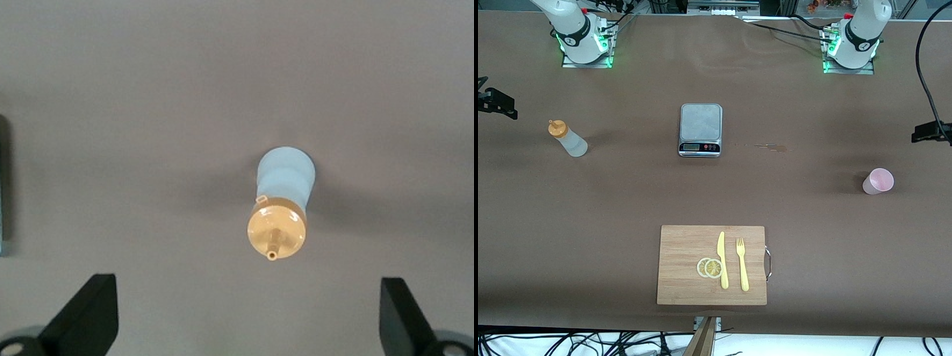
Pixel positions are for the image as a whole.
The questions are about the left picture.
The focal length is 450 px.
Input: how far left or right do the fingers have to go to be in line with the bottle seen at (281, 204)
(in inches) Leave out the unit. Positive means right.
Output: 0.5
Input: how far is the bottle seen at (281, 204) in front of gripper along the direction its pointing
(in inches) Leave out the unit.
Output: 9.7
